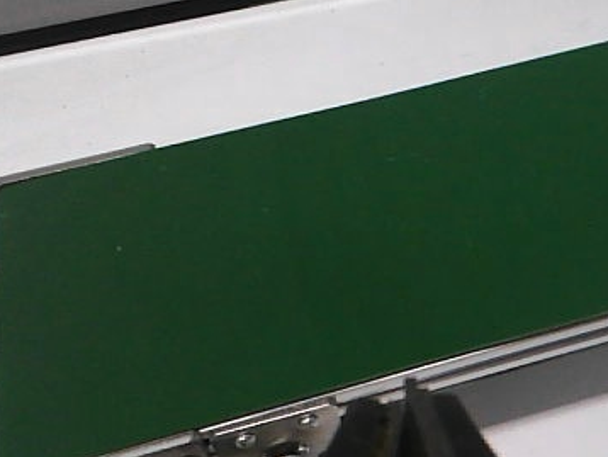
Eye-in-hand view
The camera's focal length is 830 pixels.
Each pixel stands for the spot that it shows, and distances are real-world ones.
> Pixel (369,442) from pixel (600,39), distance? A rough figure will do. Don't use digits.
Eighteen inches.
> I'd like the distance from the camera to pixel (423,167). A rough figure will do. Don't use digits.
Fifteen inches.
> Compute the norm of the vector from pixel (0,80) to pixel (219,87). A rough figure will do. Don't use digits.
Six inches.
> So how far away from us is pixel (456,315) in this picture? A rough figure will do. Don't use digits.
Thirteen inches.
